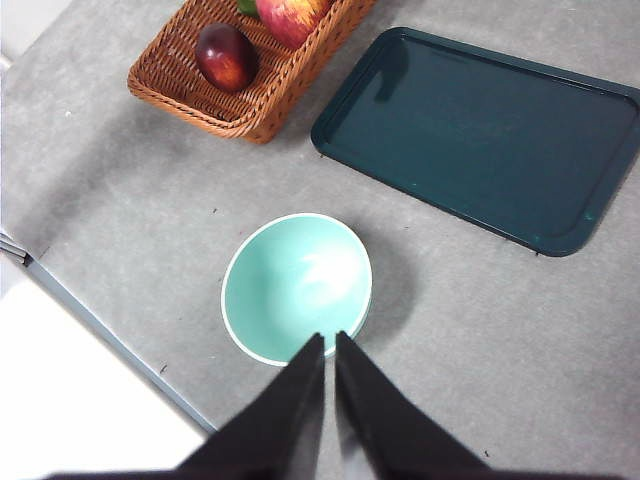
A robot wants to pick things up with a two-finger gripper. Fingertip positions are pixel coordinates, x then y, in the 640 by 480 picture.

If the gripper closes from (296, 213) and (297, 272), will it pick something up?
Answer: Yes

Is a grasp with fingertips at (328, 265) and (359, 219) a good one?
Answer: Yes

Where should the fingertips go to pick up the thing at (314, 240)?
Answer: [[326, 260], [356, 225]]

